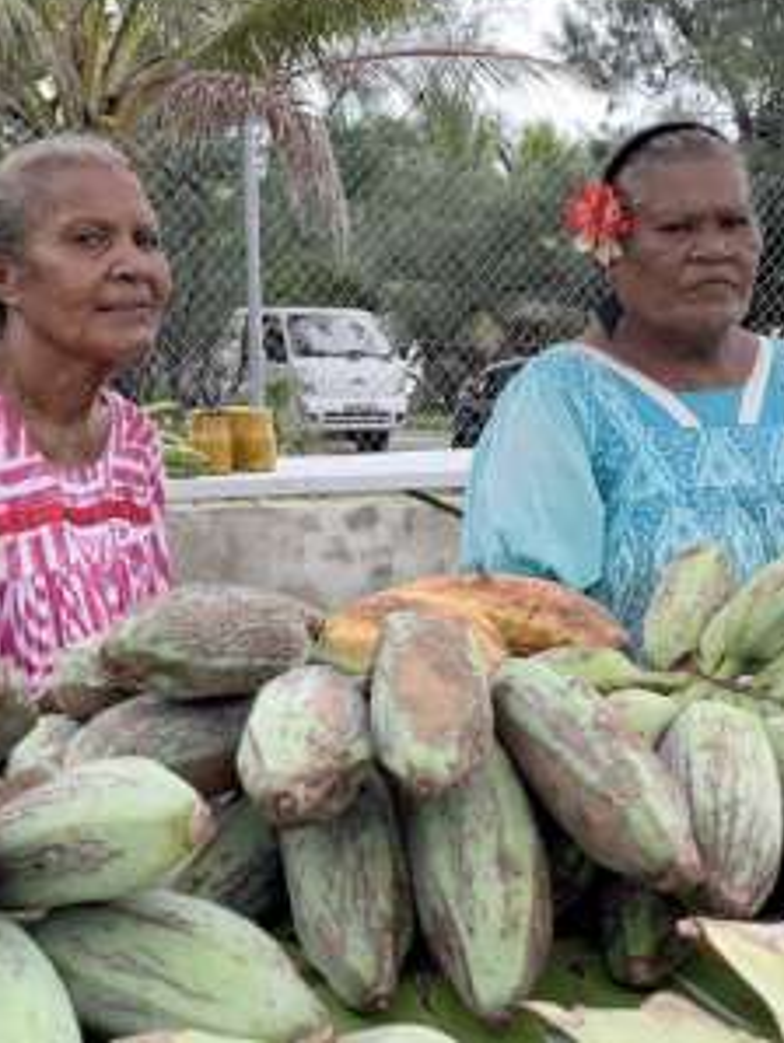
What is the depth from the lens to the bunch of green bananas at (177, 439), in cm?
564.5
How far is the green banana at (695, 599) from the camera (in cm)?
129.4
